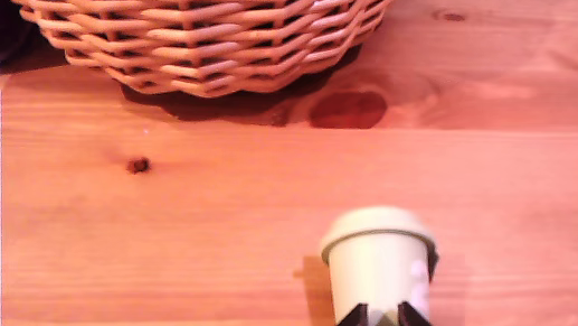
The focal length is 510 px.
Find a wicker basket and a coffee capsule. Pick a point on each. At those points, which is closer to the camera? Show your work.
Wicker basket: pixel (211, 6), depth ≈ 17.6 cm
Coffee capsule: pixel (380, 263), depth ≈ 13.5 cm
Comparison: 13.5 < 17.6
Closer to the camera: coffee capsule
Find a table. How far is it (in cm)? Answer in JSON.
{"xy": [559, 193], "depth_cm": 20.4}
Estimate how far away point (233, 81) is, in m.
0.204
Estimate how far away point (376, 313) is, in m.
0.131
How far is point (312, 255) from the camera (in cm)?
17.9
